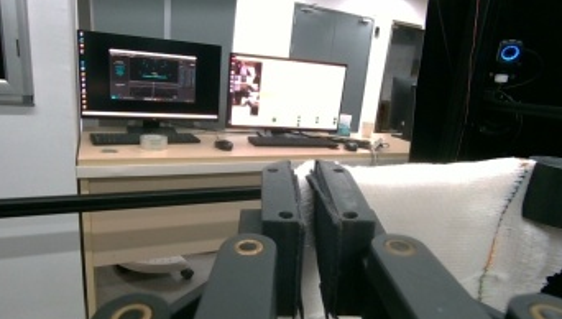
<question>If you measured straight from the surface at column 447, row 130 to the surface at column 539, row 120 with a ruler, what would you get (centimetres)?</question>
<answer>It's about 30.1 cm.</answer>
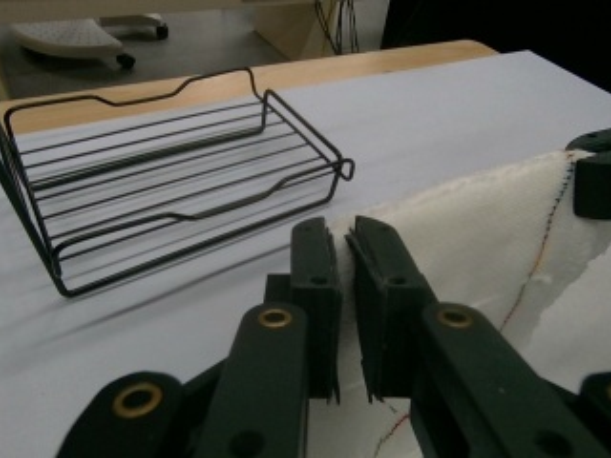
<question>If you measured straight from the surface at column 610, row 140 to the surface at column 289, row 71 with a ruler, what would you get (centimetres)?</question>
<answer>It's about 43.1 cm.</answer>
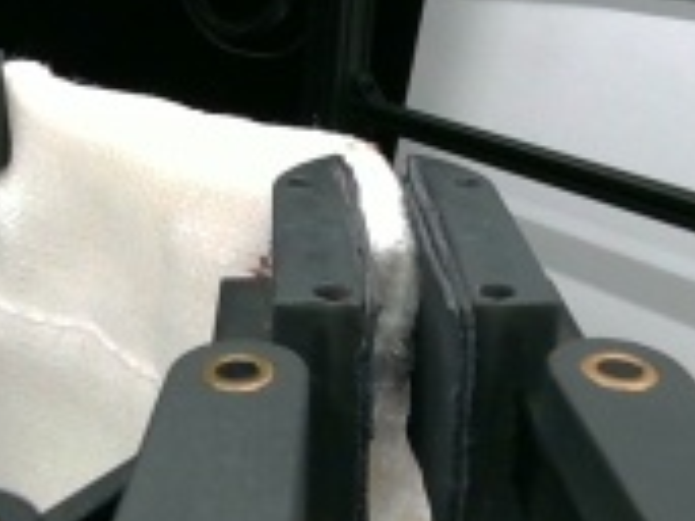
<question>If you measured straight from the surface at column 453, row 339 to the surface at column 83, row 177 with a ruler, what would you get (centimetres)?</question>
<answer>It's about 11.0 cm.</answer>
